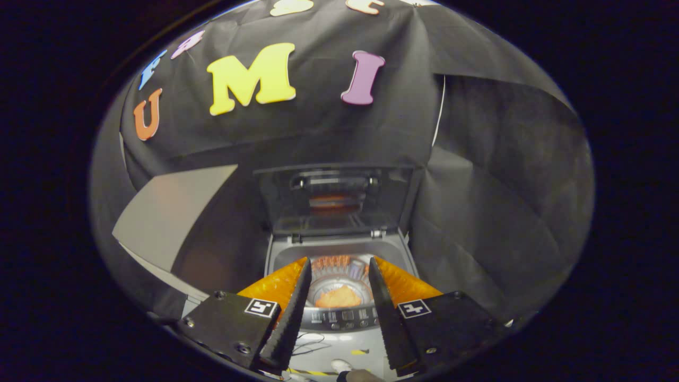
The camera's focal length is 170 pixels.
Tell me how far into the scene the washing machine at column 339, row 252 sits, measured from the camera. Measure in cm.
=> 44.3 cm
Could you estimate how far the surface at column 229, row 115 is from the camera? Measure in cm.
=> 49.3 cm
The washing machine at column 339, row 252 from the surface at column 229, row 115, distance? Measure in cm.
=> 69.9 cm
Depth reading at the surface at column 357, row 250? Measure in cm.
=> 44.4 cm
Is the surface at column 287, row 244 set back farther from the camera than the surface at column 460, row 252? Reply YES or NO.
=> NO
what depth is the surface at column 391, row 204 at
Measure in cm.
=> 40.1 cm
